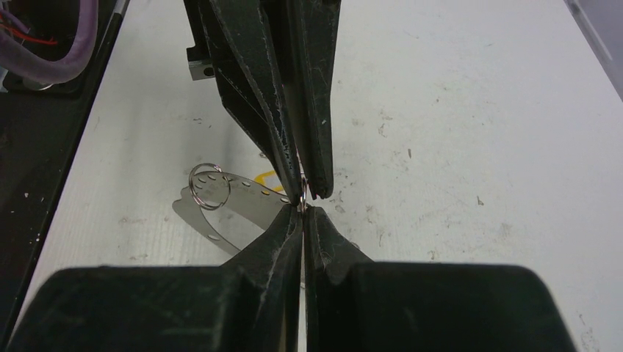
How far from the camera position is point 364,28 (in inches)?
17.82

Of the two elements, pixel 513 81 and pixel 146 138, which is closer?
pixel 146 138

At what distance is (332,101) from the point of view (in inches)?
15.06

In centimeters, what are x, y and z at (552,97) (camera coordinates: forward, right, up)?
(44.9, 34.7, 11.1)

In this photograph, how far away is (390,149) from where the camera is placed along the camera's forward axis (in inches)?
14.31

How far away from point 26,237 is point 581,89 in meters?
0.699

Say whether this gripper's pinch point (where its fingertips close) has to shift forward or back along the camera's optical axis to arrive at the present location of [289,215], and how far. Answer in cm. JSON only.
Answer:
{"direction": "back", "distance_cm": 2.4}

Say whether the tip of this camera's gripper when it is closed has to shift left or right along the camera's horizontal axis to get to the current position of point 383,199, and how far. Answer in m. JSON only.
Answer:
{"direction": "right", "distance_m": 0.080}

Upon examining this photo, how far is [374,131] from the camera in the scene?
37.2cm

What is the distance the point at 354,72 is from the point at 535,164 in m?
0.252

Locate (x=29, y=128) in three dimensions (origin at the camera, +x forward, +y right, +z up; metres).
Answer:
(0.306, -0.273, 0.046)

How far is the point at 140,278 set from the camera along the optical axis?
3.3 centimetres

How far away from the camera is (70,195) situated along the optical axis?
0.286 meters

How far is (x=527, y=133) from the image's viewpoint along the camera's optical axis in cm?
40.9

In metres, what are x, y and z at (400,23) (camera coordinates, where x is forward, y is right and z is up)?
(0.469, 0.134, 0.225)

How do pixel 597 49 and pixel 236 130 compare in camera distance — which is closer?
pixel 236 130

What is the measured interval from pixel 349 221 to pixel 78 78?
12.73 inches

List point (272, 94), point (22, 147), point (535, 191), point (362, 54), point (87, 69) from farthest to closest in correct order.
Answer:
point (362, 54), point (535, 191), point (87, 69), point (22, 147), point (272, 94)

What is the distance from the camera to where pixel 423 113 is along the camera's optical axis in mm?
397

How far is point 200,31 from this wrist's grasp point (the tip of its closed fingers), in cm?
10.3

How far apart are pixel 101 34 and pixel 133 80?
0.078 m

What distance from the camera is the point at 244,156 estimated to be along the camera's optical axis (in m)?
0.331

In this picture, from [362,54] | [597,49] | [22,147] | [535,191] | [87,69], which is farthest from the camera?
[597,49]

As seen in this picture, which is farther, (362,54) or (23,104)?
(362,54)

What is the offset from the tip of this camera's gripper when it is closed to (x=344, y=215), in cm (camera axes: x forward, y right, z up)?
(16.9, 3.9, -2.1)

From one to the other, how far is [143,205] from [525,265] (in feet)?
1.254

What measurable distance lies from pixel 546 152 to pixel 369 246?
0.909ft
